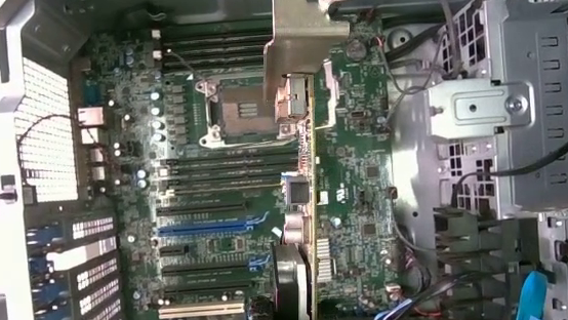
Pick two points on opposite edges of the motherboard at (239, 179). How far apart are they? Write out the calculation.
Actual size ≈ 29.0 cm
Endpoints: (108, 194), (389, 162)
Size in pixels = sqrt((389 - 108)^2 + (194 - 162)^2) = 283 px
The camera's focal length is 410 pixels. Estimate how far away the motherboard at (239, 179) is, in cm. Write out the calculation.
Distance from the camera = focal length * actual size / size in pixels = 410 * 29.0 / 283 = 42.0 cm
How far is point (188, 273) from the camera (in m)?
0.414
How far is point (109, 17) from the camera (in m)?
0.383
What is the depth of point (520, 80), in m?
0.338
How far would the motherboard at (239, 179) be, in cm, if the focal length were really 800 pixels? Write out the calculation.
Distance from the camera = focal length * actual size / size in pixels = 800 * 29.0 / 283 = 82.0 cm
